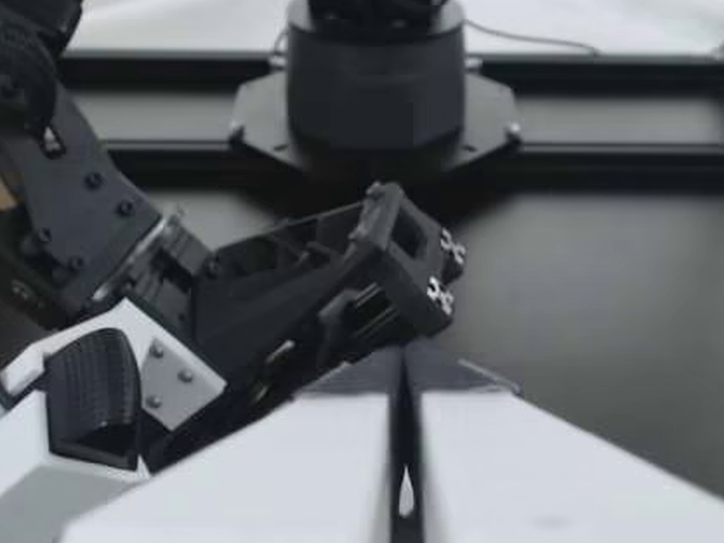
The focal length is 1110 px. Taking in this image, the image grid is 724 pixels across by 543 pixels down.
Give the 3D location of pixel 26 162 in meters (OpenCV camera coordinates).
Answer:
(-0.097, -0.032, 0.329)

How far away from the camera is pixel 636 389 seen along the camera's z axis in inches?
22.10

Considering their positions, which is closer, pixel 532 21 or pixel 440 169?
pixel 440 169

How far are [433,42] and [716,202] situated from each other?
0.214 metres

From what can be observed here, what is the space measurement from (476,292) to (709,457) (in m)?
0.175

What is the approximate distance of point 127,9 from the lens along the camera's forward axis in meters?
1.028

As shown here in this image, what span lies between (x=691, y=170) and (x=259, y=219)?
11.76 inches

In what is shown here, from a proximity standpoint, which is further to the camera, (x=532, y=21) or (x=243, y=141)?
(x=532, y=21)

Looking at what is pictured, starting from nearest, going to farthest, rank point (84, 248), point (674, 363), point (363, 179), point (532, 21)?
point (84, 248)
point (674, 363)
point (363, 179)
point (532, 21)

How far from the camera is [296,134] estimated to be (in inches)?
30.02

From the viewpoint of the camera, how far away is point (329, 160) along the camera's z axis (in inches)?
28.93

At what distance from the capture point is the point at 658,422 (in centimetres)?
53.9

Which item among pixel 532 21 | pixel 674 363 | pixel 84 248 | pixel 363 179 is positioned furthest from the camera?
pixel 532 21

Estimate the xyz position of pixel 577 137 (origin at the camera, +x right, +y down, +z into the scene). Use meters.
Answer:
(0.157, -0.098, 0.809)

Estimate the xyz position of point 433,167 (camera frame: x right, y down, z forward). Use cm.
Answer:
(4.7, -6.8, 72.6)

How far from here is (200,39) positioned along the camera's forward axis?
3.248 feet

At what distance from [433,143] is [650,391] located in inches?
10.37

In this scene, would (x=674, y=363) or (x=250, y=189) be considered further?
(x=250, y=189)

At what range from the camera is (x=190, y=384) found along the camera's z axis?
1.025ft

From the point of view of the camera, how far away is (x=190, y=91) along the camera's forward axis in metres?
0.881

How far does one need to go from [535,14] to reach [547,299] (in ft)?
1.416

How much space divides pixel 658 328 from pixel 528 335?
0.074 m

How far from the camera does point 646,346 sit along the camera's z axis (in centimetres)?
59.2
